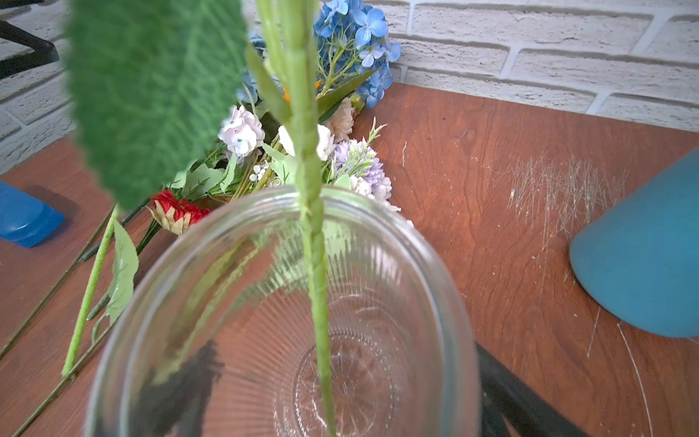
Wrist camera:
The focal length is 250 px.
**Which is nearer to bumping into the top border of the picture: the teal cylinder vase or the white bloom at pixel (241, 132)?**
the white bloom

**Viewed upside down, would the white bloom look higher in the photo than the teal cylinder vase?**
no

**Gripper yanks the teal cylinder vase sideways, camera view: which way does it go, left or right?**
left

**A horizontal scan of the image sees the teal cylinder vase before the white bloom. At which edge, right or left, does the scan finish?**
left

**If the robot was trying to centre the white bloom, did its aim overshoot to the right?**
yes

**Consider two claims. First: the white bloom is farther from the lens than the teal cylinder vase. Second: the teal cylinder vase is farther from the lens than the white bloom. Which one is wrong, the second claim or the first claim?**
the second claim

